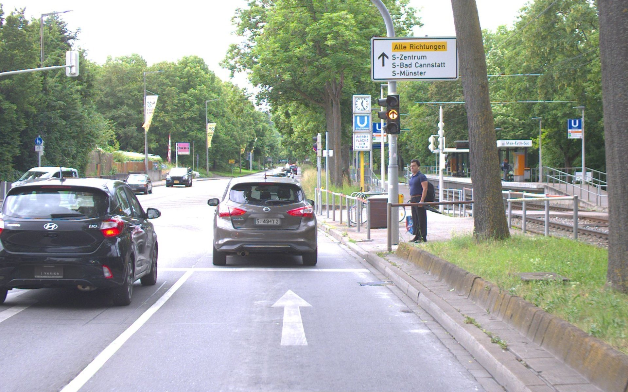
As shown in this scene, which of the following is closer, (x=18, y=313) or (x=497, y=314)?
(x=497, y=314)

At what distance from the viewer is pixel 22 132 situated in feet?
197

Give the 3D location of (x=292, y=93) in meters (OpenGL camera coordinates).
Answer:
(-1.04, 5.24, -59.86)

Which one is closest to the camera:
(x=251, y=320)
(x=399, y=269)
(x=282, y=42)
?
(x=251, y=320)

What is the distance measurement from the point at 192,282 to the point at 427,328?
5.64 metres

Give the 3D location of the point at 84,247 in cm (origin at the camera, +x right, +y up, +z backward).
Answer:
(-254, -61, -1255)

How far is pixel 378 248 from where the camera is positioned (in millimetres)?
22954

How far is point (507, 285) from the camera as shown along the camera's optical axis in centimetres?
1114

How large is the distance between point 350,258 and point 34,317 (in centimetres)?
942

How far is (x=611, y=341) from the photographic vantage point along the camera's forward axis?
25.6 ft

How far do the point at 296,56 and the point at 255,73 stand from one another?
930 cm

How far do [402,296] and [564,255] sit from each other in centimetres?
253

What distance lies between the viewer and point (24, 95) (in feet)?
198

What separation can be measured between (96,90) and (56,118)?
980cm

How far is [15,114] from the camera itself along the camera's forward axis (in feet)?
190

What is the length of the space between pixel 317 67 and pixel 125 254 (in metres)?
36.9

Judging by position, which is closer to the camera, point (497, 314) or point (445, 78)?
point (497, 314)

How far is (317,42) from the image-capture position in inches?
1899

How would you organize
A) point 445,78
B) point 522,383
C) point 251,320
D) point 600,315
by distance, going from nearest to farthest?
point 522,383 < point 600,315 < point 251,320 < point 445,78

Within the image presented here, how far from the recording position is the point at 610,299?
1005cm

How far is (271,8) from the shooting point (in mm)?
57131

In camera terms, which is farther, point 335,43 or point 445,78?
point 335,43

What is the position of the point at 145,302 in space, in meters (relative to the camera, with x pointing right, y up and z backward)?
(-2.01, -1.32, -13.51)
